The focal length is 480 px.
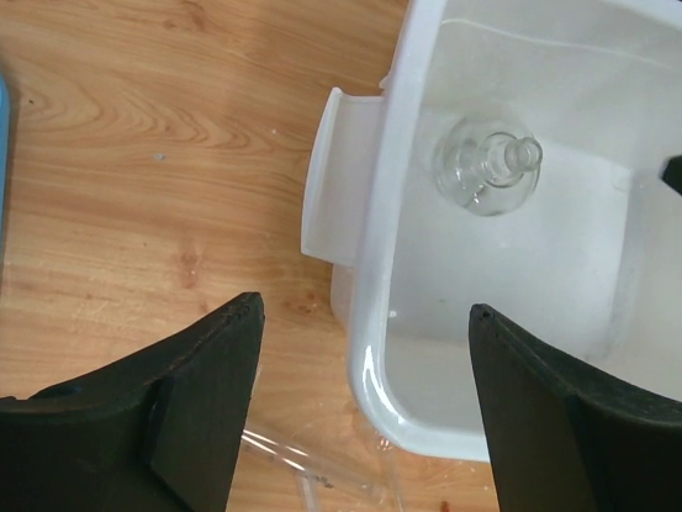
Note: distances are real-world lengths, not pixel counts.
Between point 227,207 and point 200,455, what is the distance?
275 millimetres

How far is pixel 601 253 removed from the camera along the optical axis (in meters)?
0.43

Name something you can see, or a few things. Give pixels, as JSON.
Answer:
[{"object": "clear tube", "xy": [304, 457]}]

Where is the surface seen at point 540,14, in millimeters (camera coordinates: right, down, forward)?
(102, -124, 238)

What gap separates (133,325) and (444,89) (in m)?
0.28

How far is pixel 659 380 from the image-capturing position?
0.39 metres

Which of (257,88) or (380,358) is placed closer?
(380,358)

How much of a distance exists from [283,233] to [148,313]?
0.11 meters

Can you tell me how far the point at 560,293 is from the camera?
0.42m

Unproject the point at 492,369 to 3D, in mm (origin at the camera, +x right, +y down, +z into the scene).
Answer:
(38, 28, 119)

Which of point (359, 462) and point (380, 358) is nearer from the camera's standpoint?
point (380, 358)

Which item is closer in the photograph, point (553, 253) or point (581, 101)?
point (581, 101)

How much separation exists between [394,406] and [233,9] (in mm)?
307

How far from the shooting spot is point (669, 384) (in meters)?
0.38

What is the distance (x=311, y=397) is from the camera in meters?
0.37

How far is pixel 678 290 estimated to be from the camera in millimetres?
392

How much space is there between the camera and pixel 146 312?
0.35 metres

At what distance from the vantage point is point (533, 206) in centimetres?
41.1
